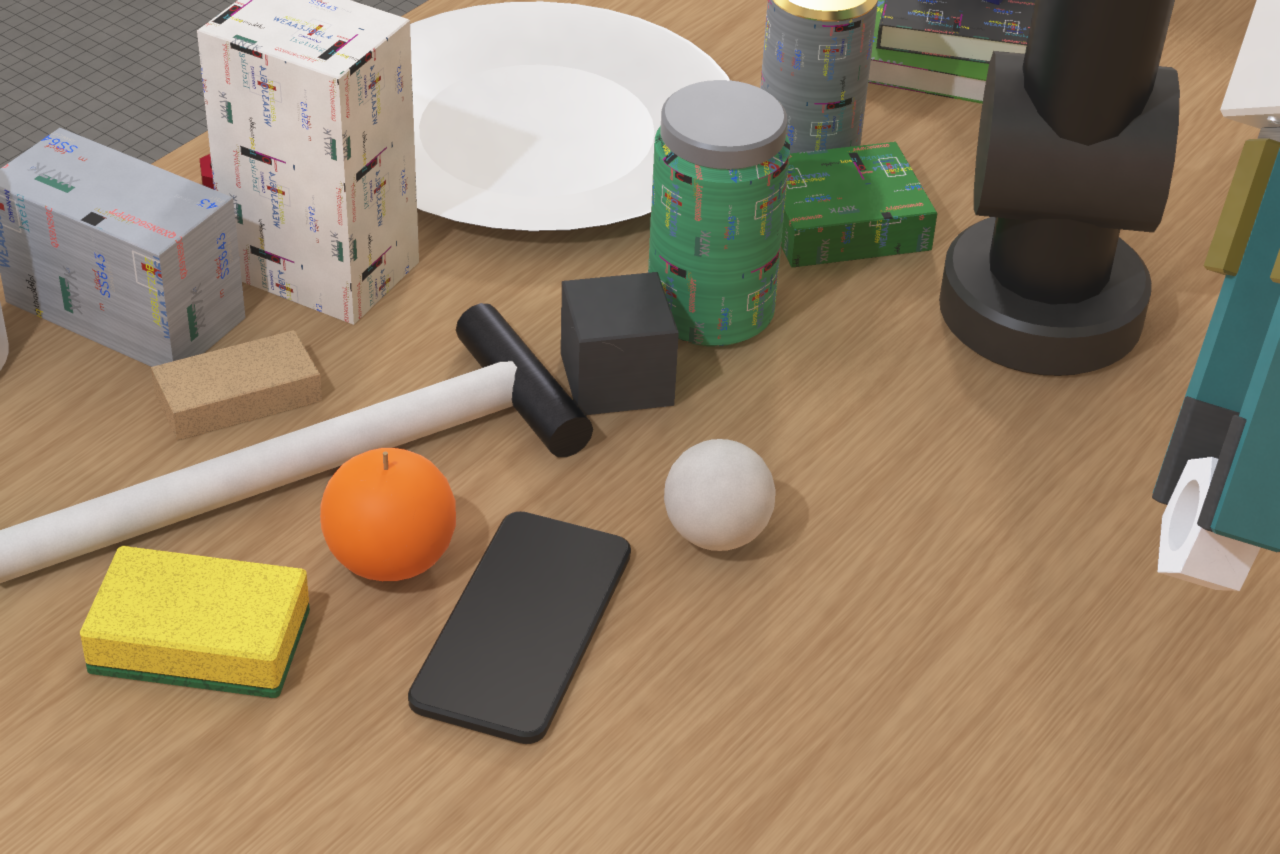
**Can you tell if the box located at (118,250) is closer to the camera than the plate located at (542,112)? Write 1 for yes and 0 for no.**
1

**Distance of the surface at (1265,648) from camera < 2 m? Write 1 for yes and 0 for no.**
1

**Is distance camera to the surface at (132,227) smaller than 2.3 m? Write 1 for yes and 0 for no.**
1

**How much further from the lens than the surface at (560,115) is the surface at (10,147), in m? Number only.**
1.57

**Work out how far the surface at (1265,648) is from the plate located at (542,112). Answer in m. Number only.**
0.59

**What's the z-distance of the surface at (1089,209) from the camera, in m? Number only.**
1.21

